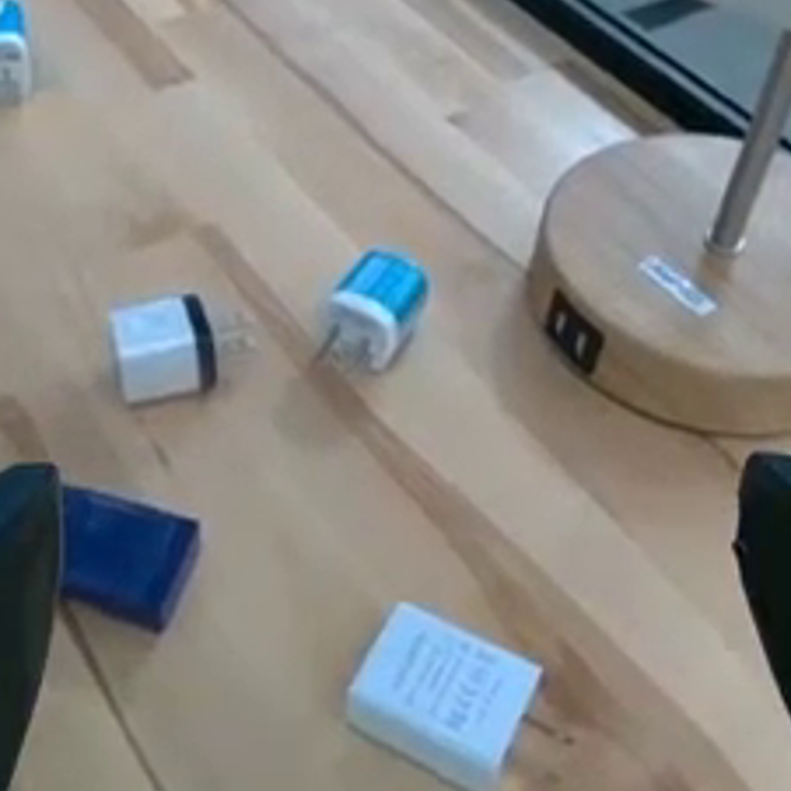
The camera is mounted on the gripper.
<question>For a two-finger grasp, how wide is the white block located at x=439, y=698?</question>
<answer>About 4.7 cm, judging by the image.</answer>
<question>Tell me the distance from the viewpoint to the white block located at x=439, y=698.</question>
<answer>It's 32.0 cm away.</answer>
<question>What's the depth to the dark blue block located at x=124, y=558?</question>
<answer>The depth is 35.4 cm.</answer>
